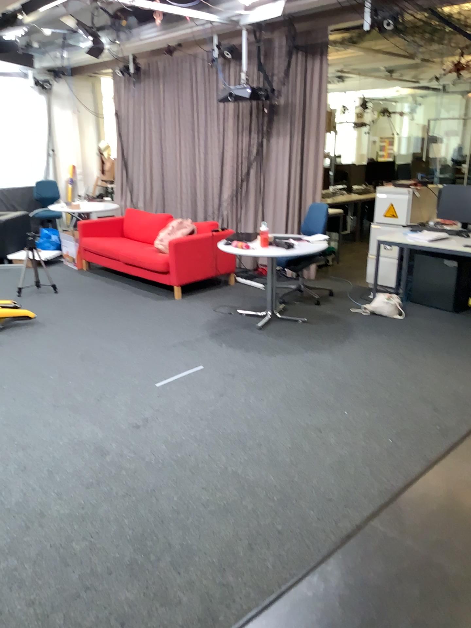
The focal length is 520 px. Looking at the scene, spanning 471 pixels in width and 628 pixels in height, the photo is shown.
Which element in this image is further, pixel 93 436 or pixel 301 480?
pixel 93 436

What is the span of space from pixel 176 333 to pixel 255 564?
2692 millimetres

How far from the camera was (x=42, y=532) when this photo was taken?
7.31 feet

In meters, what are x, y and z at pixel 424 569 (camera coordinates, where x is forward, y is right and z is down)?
(2.03, 0.74, 1.02)

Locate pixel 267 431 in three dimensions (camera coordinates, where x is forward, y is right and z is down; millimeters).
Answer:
(3008, 190, 719)

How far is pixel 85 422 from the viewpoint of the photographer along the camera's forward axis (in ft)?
10.2

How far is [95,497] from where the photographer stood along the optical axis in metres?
2.45

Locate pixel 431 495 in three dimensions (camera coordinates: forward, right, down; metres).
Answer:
(2.45, 0.93, 0.89)

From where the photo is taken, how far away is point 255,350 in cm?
419

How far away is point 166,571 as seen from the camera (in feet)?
6.63

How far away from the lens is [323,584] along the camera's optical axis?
1963mm

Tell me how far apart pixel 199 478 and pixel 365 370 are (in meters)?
1.73

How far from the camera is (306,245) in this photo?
15.3ft

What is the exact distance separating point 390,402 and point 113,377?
1.91m

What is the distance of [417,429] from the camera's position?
3.02 metres

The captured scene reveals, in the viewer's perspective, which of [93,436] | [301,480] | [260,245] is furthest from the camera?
[260,245]

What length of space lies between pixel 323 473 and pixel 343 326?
2.30 meters

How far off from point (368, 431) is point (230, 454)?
0.82 m

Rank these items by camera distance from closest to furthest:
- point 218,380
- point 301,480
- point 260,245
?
1. point 301,480
2. point 218,380
3. point 260,245

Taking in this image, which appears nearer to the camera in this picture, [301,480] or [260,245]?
[301,480]

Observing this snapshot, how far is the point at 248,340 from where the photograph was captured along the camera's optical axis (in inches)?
173

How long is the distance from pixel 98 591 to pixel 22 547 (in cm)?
43

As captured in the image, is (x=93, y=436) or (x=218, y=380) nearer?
(x=93, y=436)
